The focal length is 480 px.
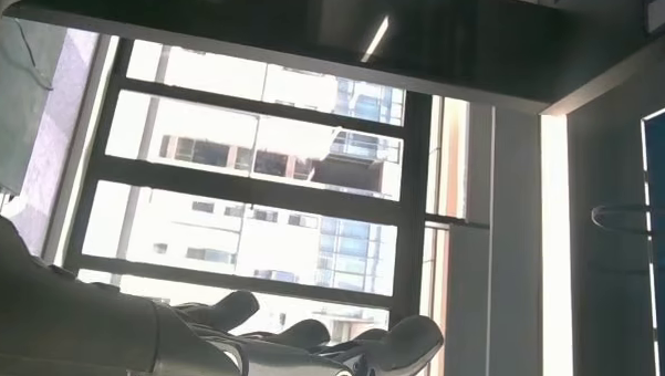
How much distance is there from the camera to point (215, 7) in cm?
55.6

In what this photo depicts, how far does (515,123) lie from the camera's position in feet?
9.700

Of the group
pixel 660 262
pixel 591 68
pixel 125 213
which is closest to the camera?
pixel 591 68

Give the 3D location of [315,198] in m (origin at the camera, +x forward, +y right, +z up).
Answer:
(2.952, -0.105, -0.067)

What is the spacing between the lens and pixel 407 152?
10.261 feet

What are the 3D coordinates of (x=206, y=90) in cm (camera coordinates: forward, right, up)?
(306.3, -81.4, 62.9)

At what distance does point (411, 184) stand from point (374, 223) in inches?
14.17

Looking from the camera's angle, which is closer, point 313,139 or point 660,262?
point 660,262

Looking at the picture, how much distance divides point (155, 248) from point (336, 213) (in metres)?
1.101

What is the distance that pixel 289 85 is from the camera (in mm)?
3159

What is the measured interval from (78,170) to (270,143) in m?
1.129

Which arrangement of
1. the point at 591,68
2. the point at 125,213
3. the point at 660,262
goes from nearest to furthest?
the point at 591,68 < the point at 660,262 < the point at 125,213

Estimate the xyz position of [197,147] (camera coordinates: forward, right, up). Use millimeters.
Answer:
(2937, -839, 250)

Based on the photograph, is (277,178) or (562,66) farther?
(277,178)

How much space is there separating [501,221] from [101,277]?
2313 millimetres

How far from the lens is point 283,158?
3.006m

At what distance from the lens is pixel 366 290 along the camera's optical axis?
2.838 meters

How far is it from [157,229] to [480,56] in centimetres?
250.6

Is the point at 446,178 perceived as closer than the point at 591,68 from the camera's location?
No

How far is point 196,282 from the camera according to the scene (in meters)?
2.720

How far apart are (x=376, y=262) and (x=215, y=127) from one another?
1311mm

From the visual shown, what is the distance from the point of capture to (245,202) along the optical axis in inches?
113.35

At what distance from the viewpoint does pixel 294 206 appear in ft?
9.582
